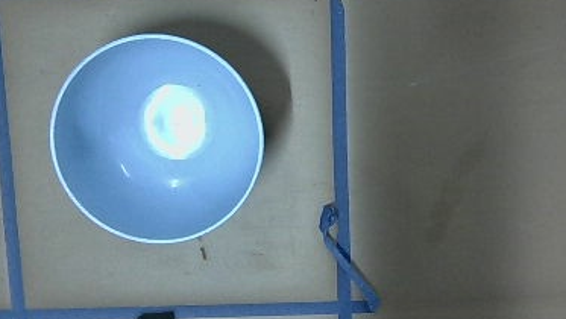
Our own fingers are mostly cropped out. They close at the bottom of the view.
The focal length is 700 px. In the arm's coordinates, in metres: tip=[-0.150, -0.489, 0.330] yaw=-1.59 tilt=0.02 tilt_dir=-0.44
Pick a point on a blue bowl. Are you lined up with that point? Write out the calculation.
Blue bowl: pixel (154, 134)
Where the gripper would land: (360, 100)
Offset right in the image: about -0.145 m
Offset up in the image: about -0.021 m
Image right, in the arm's axes = (cos(yaw), sin(yaw)) = (cos(-1.59), sin(-1.59)) = (-0.019, -1.000)
Image up, in the arm's axes = (-sin(yaw), cos(yaw)) = (1.000, -0.019)
Move = offset right * image right + offset up * image up = -0.145 * (-0.019, -1.000) + (-0.021) * (1.000, -0.019) = (-0.018, 0.145) m
Target = tip + move = (-0.150, -0.489) + (-0.018, 0.145) = (-0.168, -0.344) m
Length of the move = sqrt((-0.018)^2 + 0.145^2) = 0.146 m
Lined up (within 0.02 m)? 0.146 >= 0.02, so no
